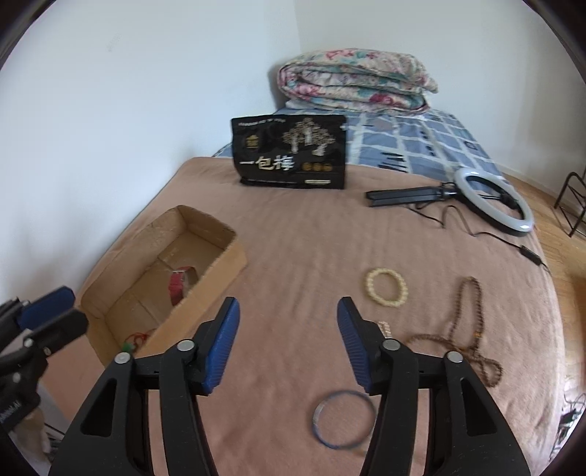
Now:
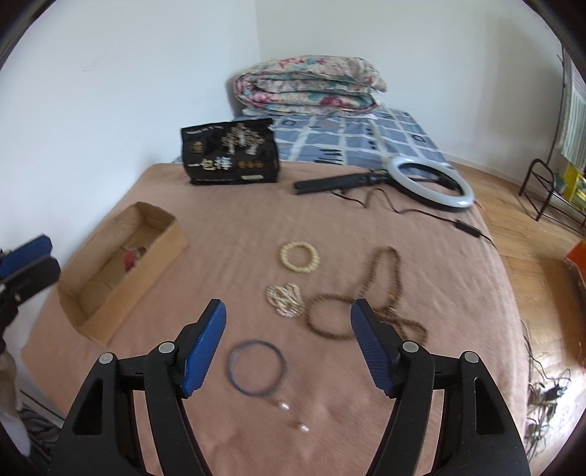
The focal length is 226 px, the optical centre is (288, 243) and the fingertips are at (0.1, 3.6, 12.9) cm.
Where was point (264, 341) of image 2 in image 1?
[354, 390]
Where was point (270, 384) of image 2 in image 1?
[358, 436]
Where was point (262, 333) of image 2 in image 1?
[351, 380]
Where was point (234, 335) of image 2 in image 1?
[318, 384]
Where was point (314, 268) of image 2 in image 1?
[403, 301]
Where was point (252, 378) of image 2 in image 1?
[339, 430]
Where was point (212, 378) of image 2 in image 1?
[292, 432]
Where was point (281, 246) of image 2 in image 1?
[366, 273]
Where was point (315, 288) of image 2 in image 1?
[406, 326]
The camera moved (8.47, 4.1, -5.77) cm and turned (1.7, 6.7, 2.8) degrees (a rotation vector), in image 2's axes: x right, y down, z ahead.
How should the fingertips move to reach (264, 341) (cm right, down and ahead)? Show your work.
Match in image 1: (354, 390)
Lens distortion: too large to triangulate
Depth ≈ 25.9 cm
Right of the camera ≈ -2.9 cm
Down from the camera ≈ 12.1 cm
Offset = (right, down, depth) - fingertips = (-2.9, 12.1, 25.9) - (0.1, 3.6, 12.9) = (-3.0, 8.5, 13.0) cm
Is that point where the fingertips would close? no
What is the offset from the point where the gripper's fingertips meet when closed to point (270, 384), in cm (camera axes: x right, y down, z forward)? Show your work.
Match in image 1: (358, 436)
Lens distortion: too large to triangulate
Depth ≈ 22.1 cm
Right of the camera ≈ -2.1 cm
Down from the camera ≈ 16.1 cm
Offset = (right, down, depth) - fingertips = (-2.1, 16.1, 22.1) - (0.1, 3.6, 12.9) = (-2.2, 12.5, 9.2) cm
Is that point where the fingertips would close? no
